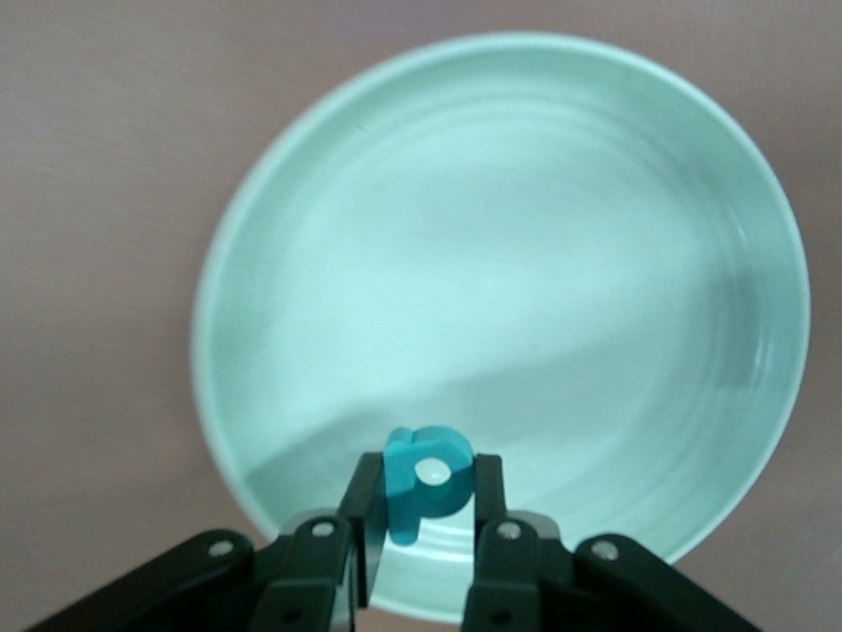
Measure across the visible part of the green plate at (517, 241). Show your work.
True size ≈ 19.1 cm
Edges: (203, 273), (807, 309)
Size in pixels = √((807 - 203)² + (309 - 273)²) = 605 px
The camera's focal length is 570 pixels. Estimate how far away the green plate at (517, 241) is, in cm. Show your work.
Depth = focal length · true size / size in pixels = 570 · 19.1 / 605 = 18.0 cm
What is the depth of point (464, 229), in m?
0.18
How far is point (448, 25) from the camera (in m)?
0.18
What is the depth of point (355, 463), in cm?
19.8
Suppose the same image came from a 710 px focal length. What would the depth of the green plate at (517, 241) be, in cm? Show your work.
Depth = focal length · true size / size in pixels = 710 · 19.1 / 605 = 22.4 cm
